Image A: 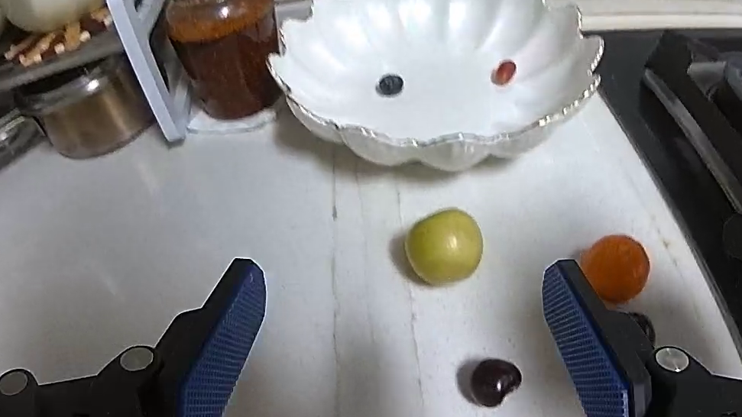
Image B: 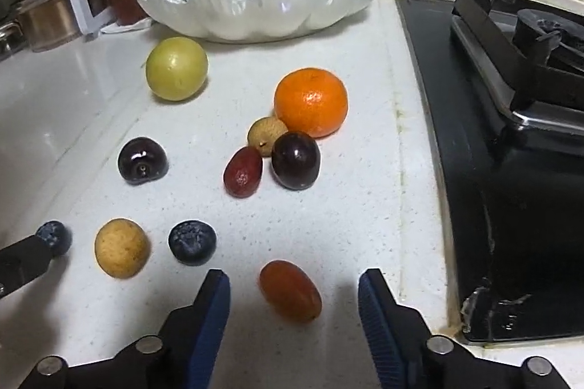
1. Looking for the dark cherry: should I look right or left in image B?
left
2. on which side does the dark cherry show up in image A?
right
